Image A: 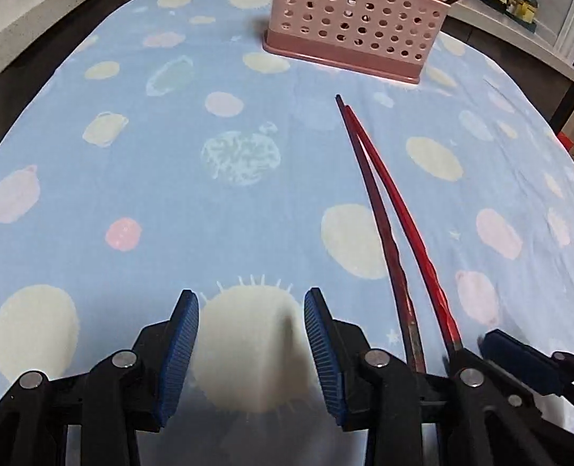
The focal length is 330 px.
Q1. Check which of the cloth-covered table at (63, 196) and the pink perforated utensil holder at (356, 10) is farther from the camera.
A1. The pink perforated utensil holder.

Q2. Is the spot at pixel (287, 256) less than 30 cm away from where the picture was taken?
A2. Yes.

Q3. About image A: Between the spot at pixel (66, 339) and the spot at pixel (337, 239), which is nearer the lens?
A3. The spot at pixel (66, 339).

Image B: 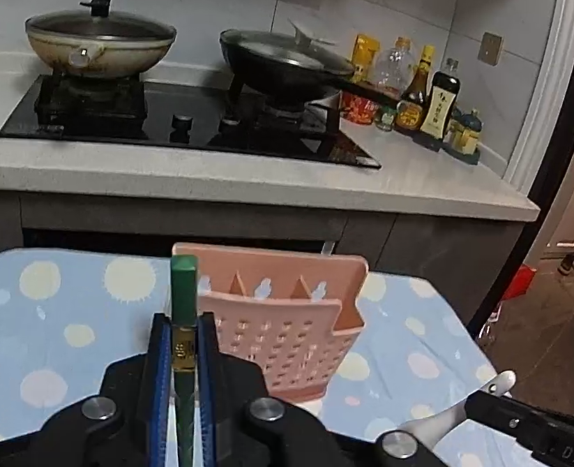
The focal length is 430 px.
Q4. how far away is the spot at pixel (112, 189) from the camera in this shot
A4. Approximately 61.1 cm.

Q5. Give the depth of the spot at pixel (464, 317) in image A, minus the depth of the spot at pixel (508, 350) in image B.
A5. -175.5 cm.

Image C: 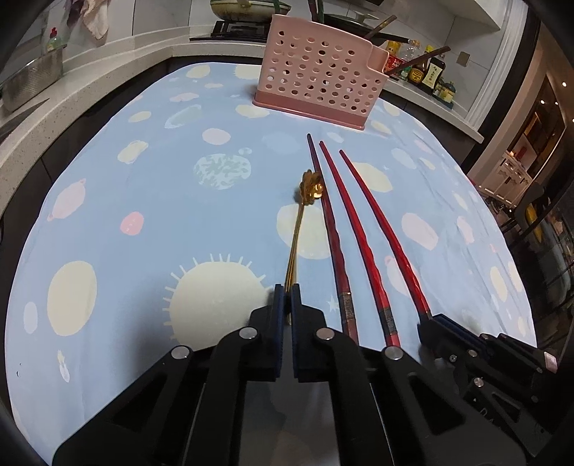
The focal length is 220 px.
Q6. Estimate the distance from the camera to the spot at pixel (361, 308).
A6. Approximately 13.5 cm.

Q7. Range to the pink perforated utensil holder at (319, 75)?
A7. Approximately 24.4 cm.

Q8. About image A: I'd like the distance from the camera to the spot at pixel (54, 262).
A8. Approximately 13.8 cm.

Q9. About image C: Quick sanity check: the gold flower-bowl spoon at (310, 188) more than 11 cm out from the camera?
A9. Yes.

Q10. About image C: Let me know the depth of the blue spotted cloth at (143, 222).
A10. Approximately 13.3 cm.

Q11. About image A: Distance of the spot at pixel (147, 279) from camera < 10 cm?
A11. No.

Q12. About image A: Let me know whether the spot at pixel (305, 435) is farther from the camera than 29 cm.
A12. No.

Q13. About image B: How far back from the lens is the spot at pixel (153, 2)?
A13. Approximately 97.4 cm.

